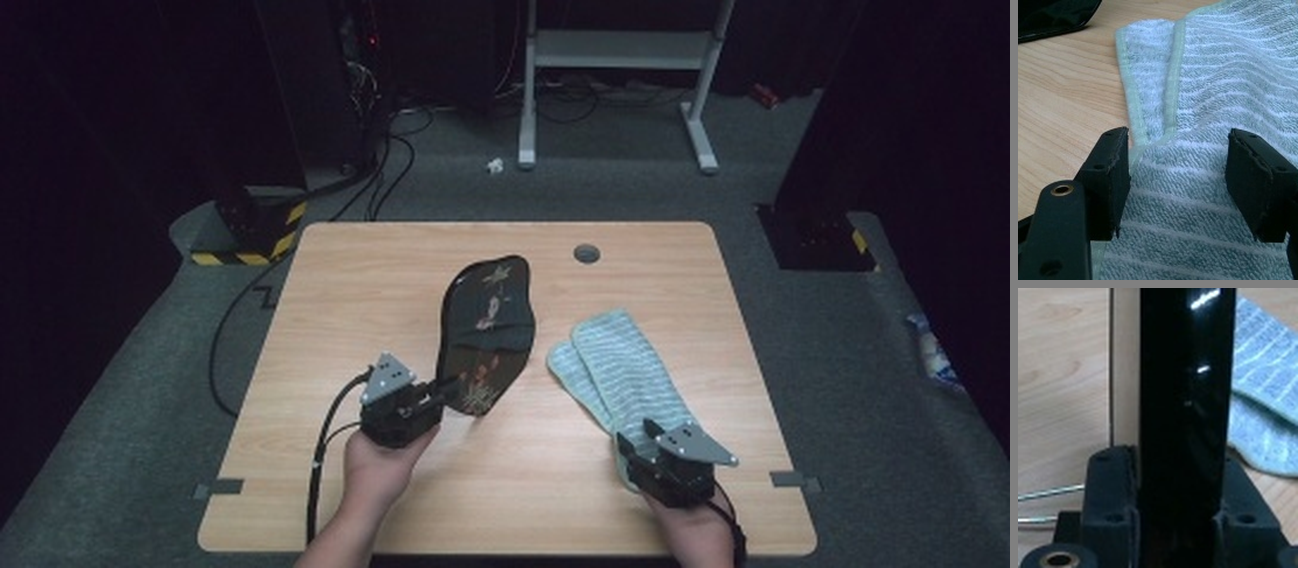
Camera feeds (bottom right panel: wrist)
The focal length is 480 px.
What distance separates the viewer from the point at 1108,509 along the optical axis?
8.2cm

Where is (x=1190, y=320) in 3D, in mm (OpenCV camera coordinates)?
(4, -16, 73)

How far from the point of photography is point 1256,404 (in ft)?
1.054

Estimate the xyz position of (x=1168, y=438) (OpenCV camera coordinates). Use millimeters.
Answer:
(1, 2, 77)

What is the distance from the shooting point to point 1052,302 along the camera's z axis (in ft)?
1.269

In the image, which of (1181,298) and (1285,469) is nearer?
(1181,298)

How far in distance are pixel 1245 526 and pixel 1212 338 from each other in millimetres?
30

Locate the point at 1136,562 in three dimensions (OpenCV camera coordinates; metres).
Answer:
(-0.004, 0.023, 0.082)

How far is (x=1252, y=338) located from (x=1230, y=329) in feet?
1.030

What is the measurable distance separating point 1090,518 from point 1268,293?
475mm

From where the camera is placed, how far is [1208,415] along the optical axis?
0.254 ft

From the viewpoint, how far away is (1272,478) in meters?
0.291

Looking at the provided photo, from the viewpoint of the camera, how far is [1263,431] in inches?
12.21

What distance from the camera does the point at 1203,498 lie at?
0.264 feet

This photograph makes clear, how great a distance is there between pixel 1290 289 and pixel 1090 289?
23.1 cm

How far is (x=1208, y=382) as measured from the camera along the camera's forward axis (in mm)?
76

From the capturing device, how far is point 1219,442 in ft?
0.259

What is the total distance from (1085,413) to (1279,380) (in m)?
0.132
